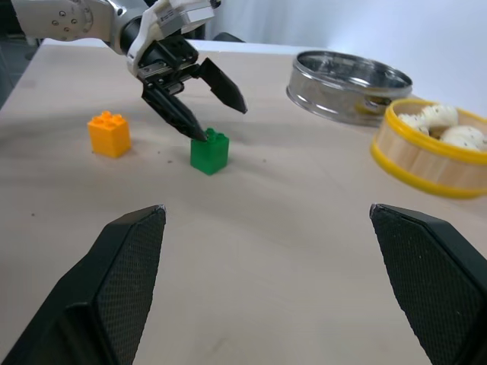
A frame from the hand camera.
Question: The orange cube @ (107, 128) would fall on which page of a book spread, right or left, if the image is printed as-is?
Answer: Left

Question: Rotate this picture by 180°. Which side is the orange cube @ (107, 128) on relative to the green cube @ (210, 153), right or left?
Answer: Right

